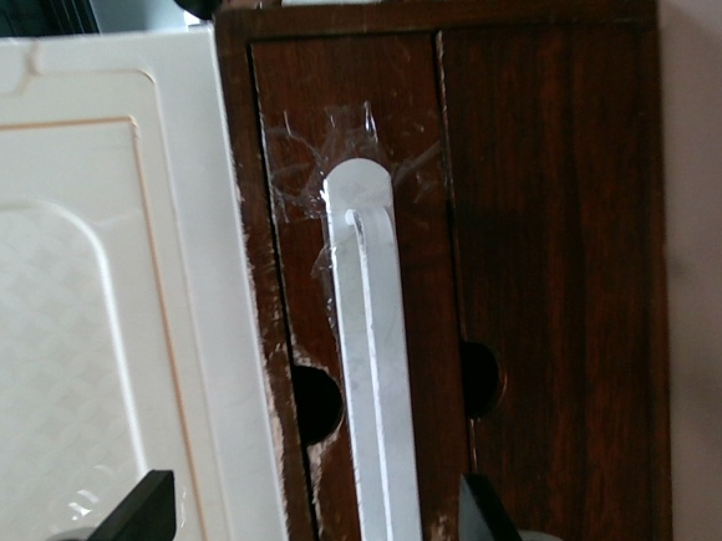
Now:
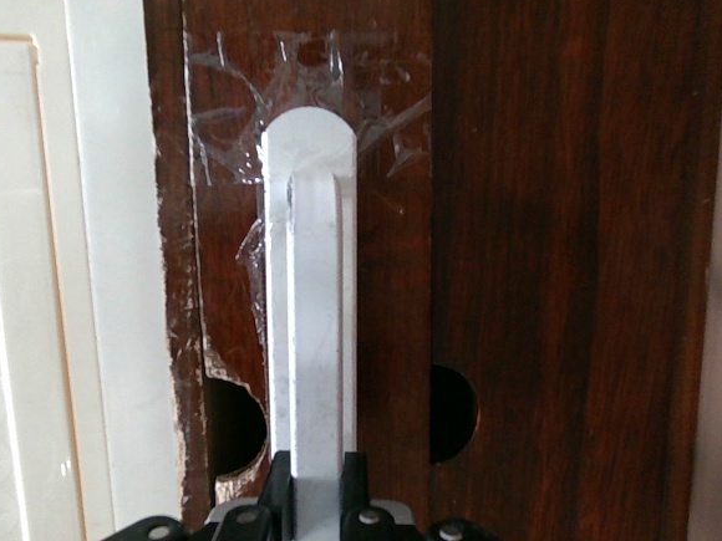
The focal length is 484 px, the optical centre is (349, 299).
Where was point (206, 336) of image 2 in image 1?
[293, 334]
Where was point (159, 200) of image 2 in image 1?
[246, 236]
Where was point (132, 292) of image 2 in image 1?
[225, 311]
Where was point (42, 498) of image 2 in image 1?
hidden
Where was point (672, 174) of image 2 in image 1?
[631, 176]
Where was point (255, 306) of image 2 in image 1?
[328, 308]
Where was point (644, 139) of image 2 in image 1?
[608, 152]
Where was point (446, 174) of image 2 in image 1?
[463, 194]
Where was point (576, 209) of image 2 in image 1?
[563, 210]
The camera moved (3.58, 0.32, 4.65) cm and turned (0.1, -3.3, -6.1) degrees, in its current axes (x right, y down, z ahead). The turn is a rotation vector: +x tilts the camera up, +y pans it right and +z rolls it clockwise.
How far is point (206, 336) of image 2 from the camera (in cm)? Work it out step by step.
Match in image 1: (293, 334)
Lens distortion: small
With the camera's turn undone = (293, 334) rotated by (-0.1, 3.3, 6.1) degrees = (318, 330)
Parallax in x = 318 - 206 = 112 px
Pixels from centre = 318 - 349 = -31 px
Depth = (focal length * move right - pixels from centre * move ahead) / parallax = (484 * 3.58 - (-31) * 4.65) / 112 = (1732.72 - (-144.15)) / 112 = 1876.87 / 112 = 16.8 cm
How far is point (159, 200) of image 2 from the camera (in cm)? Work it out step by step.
Match in image 1: (246, 236)
Lens distortion: small
With the camera's turn undone = (246, 236) rotated by (-0.1, 3.3, 6.1) degrees = (282, 228)
Parallax in x = 282 - 159 = 123 px
Pixels from centre = 282 - 349 = -67 px
Depth = (focal length * move right - pixels from centre * move ahead) / parallax = (484 * 3.58 - (-67) * 4.65) / 123 = (1732.72 - (-311.55)) / 123 = 2044.27 / 123 = 16.6 cm
